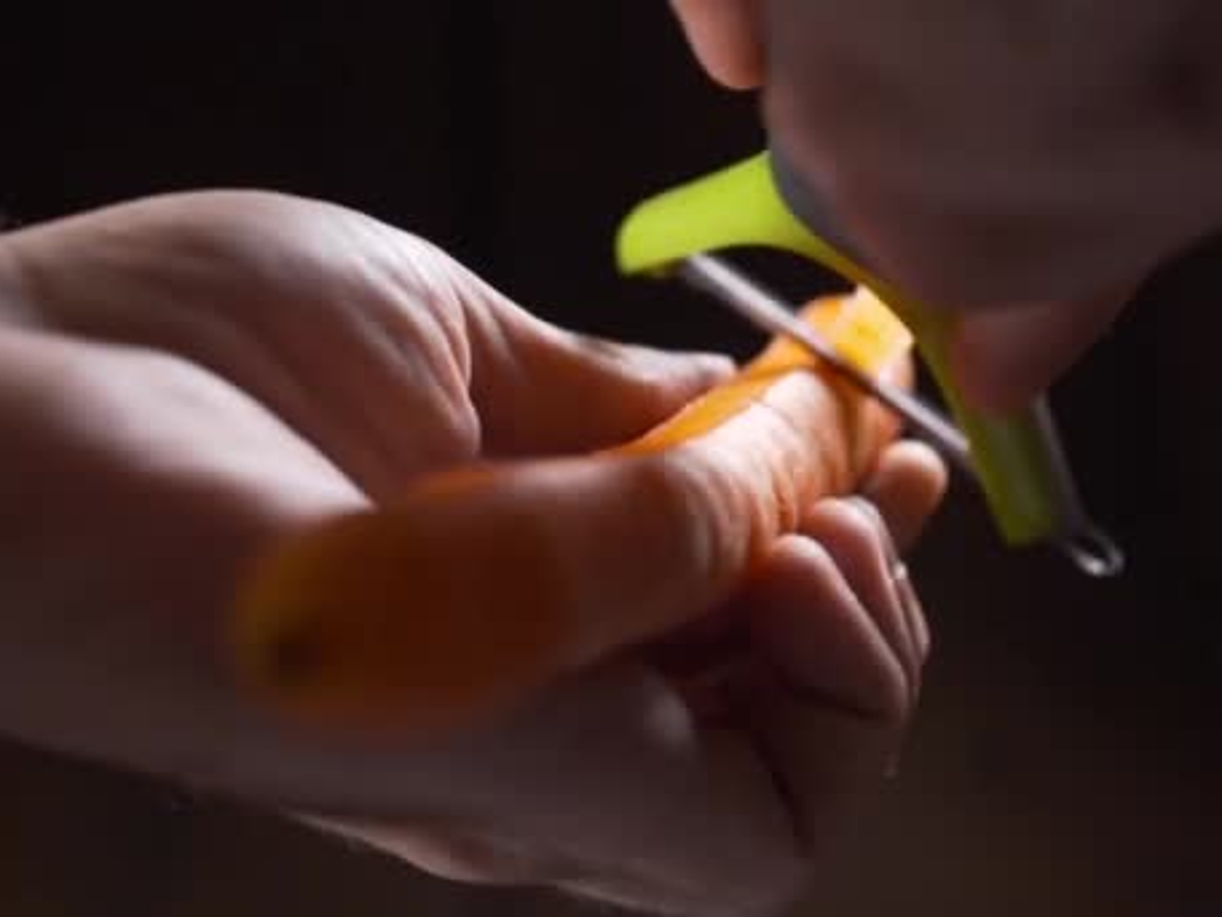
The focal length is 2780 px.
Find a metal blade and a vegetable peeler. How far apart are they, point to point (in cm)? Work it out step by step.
Metal blade: pixel (821, 349), depth ~ 45.8 cm
Vegetable peeler: pixel (805, 231), depth ~ 42.6 cm
Gap in the image plane ~ 1.8 cm
Depth gap = 45.8 - 42.6 = 3.2 cm
Distance = sqrt(gap in the image plane**2 + depth gap**2) = sqrt(1.8**2 + 3.2**2) = 3.7 cm
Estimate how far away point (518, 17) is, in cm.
57.9
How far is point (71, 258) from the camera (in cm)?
38.1
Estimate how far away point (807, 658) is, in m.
0.425
